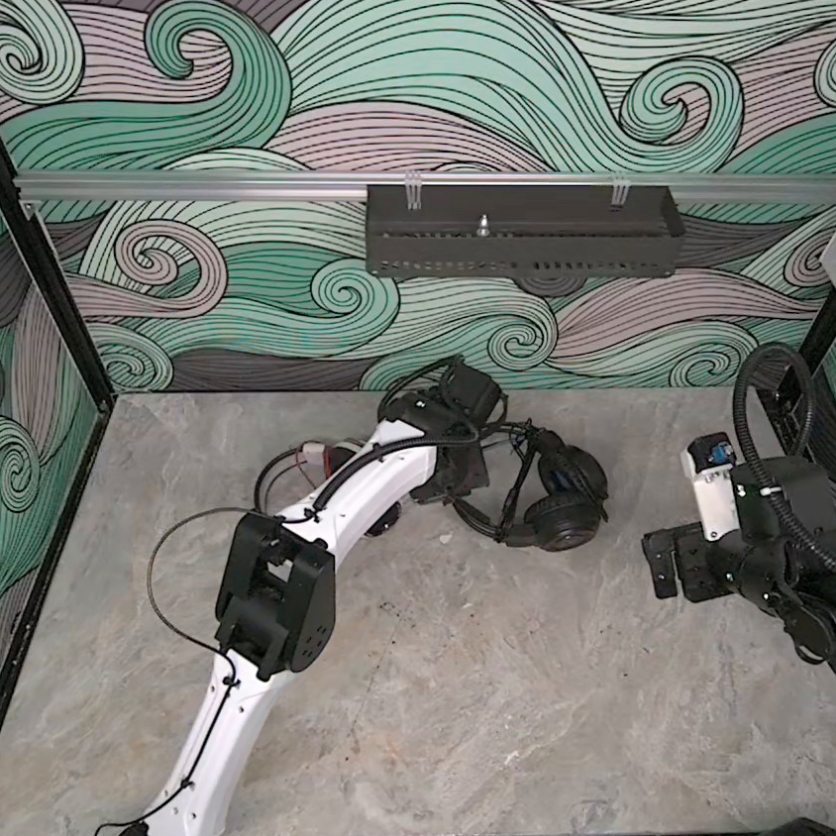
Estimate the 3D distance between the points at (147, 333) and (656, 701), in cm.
95.4
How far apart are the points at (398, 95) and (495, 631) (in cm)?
70.5
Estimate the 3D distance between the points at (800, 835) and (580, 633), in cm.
34.3
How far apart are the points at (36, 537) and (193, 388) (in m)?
0.36
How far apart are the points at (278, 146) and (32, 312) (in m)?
0.45
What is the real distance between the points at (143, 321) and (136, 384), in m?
0.15
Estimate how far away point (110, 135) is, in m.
0.95
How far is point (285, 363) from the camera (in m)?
1.25
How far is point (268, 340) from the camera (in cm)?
125.5
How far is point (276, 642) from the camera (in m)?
0.62
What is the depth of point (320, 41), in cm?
86.0
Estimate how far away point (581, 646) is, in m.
0.95
